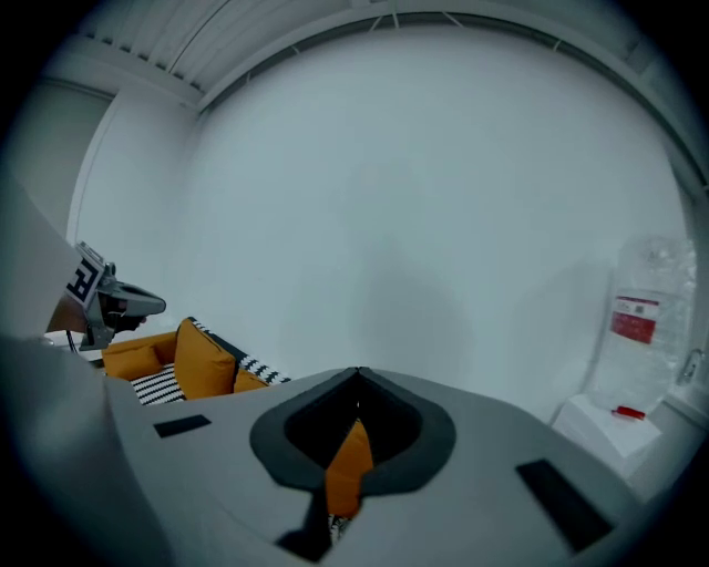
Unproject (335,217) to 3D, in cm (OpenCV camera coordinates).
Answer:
(-7.2, -20.5, 48.1)

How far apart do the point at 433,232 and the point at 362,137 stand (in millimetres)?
389

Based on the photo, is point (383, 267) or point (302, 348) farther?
point (302, 348)

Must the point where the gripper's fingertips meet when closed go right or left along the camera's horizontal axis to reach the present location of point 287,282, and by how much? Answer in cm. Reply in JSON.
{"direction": "left", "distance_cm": 24.0}

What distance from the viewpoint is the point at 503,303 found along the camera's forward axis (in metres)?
0.34

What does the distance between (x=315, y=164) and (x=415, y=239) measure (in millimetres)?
437

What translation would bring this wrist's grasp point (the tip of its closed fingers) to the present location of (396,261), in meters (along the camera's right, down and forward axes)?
(0.105, -0.114, 0.323)

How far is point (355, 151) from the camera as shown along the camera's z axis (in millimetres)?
449

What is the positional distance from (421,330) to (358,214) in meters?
0.36

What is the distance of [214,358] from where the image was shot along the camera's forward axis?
1.621 feet

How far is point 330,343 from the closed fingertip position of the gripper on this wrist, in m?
0.43

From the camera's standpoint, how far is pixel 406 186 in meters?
0.41

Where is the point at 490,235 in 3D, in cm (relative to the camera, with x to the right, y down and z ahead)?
(32.9, -12.5, 34.6)

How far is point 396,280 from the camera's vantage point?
43.1 cm

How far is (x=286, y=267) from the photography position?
1.805 ft

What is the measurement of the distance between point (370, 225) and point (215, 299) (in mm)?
877

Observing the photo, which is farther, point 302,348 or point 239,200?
point 239,200

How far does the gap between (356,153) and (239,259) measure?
63.0 centimetres

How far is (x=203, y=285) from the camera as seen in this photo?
0.78m

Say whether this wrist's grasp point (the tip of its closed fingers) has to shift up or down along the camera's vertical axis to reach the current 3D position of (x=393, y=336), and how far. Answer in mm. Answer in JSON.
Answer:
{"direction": "down", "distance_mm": 86}

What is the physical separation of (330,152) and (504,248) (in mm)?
604

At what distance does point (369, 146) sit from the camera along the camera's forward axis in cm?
43.3

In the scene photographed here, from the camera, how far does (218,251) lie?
2.314 ft

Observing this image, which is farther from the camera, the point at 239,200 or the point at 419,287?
the point at 239,200

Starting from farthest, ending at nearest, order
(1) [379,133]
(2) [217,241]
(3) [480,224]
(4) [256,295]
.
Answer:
(2) [217,241]
(4) [256,295]
(1) [379,133]
(3) [480,224]

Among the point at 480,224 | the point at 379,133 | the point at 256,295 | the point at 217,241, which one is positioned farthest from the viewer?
the point at 217,241

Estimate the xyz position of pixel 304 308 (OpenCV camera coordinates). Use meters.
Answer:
(-0.180, 0.077, 0.532)
